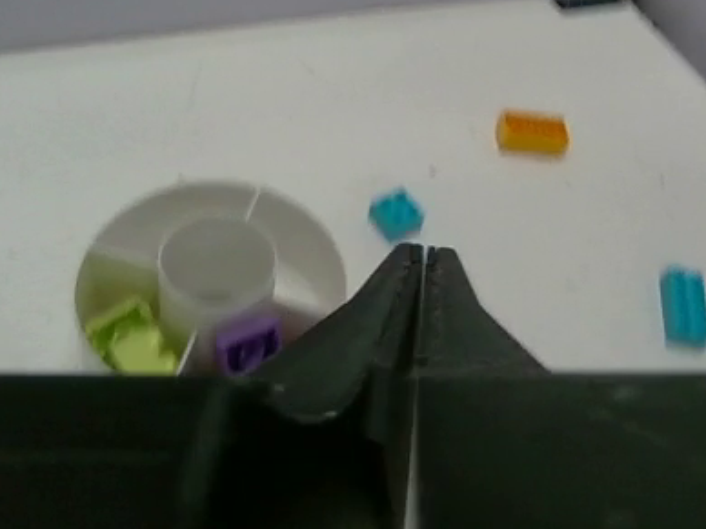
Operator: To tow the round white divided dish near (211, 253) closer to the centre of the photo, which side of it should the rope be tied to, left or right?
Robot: right
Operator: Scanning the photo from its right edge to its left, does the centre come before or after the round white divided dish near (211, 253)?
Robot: before
